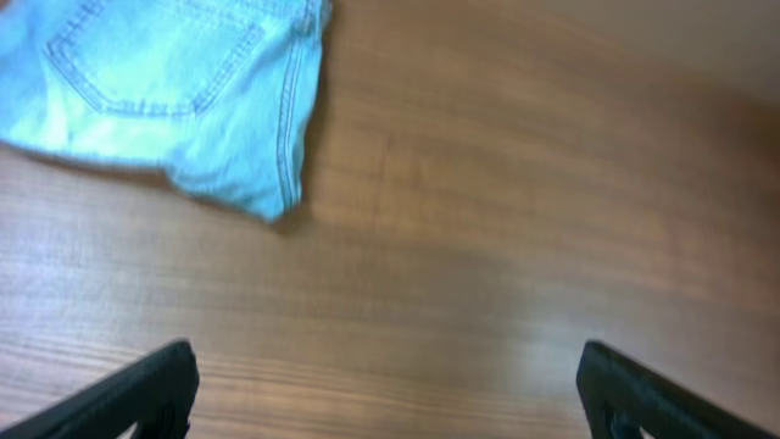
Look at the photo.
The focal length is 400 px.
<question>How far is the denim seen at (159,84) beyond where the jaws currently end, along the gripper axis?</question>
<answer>25.2cm</answer>
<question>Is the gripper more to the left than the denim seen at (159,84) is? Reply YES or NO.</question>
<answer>NO</answer>
